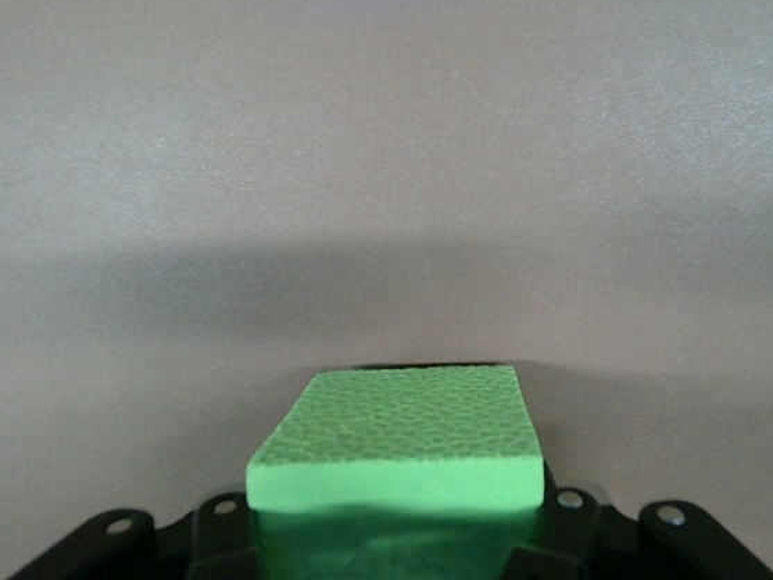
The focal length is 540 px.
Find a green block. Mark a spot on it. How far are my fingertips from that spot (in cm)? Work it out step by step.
Where the fingertips would meet: pixel (412, 444), depth ≈ 16.4 cm
Green block: pixel (436, 441), depth ≈ 11.4 cm
Forward = object depth - fingertip depth = 11.4 - 16.4 = -5.0 cm
Right of the fingertips ≈ 0.8 cm
Down from the fingertips ≈ -1.9 cm
Straight-line distance = √(forward² + right² + down²) = √((-5.0)² + 0.8² + (-1.9)²) = 5.4 cm
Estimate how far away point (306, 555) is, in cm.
10.8
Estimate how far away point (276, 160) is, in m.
0.173
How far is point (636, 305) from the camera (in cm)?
16.7
